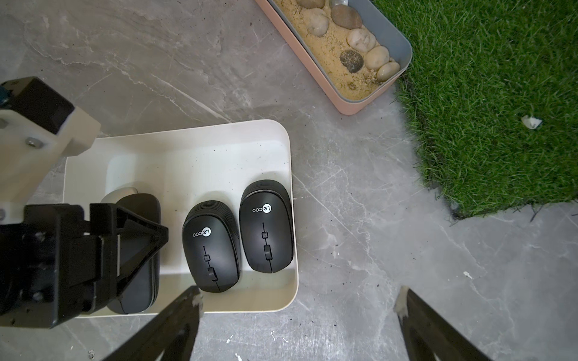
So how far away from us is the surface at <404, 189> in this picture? 24.5 centimetres
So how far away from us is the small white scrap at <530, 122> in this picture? 21.1 centimetres
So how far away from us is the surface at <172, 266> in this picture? 25.7 centimetres
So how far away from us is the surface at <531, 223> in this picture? 22.7 centimetres
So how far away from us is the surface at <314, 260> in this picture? 24.4 centimetres
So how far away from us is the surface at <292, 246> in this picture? 23.0 centimetres
